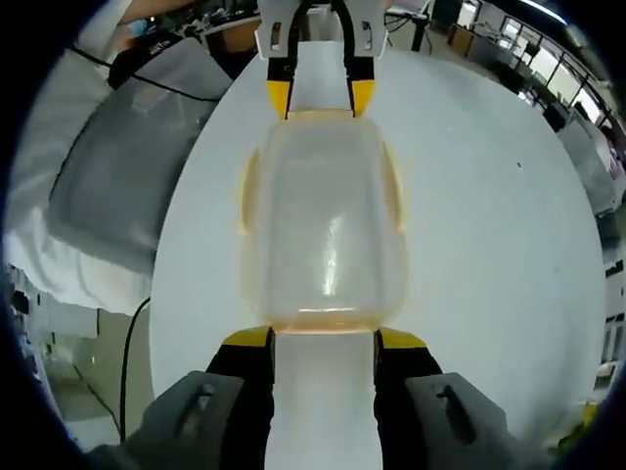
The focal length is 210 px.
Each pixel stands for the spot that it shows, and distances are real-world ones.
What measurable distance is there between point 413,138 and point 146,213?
0.393 m

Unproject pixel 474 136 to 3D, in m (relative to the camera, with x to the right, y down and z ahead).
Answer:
(0.276, -0.183, 0.260)

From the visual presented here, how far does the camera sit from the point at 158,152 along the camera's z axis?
23.4cm

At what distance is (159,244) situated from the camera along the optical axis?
211mm

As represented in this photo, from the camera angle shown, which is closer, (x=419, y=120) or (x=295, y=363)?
(x=295, y=363)

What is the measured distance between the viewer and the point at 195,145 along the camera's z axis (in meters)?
0.268

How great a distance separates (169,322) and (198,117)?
354 millimetres

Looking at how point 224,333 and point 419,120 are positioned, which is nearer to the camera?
point 224,333

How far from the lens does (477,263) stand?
0.614ft

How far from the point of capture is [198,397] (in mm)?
45

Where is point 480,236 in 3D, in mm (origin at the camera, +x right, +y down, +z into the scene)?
(196, -3, 198)

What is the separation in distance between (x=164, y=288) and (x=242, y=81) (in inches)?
16.98

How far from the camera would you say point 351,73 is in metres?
0.128

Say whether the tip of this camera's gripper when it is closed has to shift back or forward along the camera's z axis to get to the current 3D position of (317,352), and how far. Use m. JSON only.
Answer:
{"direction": "forward", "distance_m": 0.040}

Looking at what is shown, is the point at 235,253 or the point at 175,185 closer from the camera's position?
the point at 235,253

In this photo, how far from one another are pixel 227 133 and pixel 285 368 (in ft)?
1.057

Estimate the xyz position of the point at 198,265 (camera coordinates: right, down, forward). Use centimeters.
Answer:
(-13.5, 3.0, 19.9)

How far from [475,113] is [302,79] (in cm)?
37.4

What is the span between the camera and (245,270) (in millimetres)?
196

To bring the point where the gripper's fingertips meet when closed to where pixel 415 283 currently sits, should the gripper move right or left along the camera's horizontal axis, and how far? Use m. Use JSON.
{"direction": "right", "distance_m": 0.082}

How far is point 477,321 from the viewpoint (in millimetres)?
165

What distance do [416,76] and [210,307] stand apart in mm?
576

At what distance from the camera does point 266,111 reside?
0.283 m

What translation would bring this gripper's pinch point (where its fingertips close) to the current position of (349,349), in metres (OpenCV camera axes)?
(0.015, 0.044, 0.040)

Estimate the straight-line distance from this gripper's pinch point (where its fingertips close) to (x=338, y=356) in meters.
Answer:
0.064
